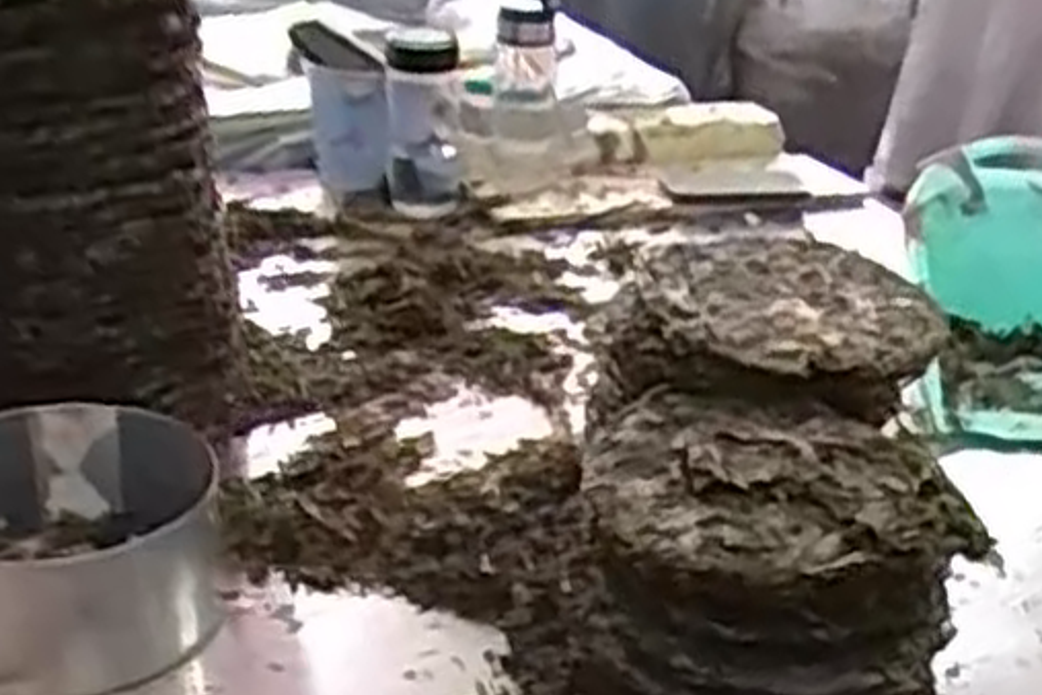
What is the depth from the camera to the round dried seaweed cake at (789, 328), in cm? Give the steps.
Edges: (599, 326), (948, 331)
Real size parallel to the image plane ≈ 22.3 cm
Apparent size = √((948 − 599)² + (331 − 326)²) = 349 px
Focal length ≈ 1430 px
Depth = focal length × real size / apparent size = 1430 × 22.3 / 349 = 91.4 cm
